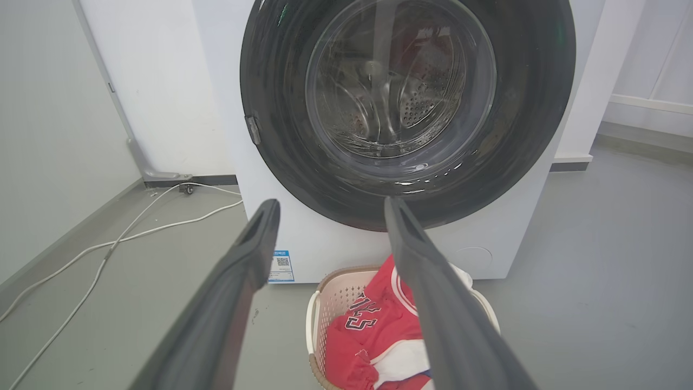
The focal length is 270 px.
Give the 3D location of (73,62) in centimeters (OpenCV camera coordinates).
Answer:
(-90.3, -41.5, 83.5)

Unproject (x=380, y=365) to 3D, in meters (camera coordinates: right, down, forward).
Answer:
(0.062, 0.303, 0.443)

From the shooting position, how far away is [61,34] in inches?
31.07

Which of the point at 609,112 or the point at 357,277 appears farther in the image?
the point at 609,112

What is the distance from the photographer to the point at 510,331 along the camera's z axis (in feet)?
1.85

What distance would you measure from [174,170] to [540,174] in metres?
1.32

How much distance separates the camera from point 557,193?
1.00 metres

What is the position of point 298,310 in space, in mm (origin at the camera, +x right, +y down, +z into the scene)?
(-110, 301, 641)

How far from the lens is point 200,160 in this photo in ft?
3.77

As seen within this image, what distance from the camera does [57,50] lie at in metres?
0.78

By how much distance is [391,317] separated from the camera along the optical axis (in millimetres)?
533

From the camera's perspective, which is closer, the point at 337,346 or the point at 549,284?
the point at 337,346

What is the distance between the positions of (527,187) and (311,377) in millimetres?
567

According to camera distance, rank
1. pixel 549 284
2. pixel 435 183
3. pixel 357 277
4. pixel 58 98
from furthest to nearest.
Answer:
pixel 58 98, pixel 549 284, pixel 357 277, pixel 435 183

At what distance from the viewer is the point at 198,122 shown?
1057 millimetres

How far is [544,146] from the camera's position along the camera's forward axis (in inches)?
16.14

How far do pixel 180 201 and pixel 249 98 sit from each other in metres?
0.91

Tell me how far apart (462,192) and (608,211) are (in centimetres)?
82.6

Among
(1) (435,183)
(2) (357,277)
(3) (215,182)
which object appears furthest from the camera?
(3) (215,182)

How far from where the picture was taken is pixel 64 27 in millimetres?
795

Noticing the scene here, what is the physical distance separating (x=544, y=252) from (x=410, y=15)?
2.481 ft

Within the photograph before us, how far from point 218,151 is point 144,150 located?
1.079ft

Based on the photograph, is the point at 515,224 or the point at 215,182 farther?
the point at 215,182
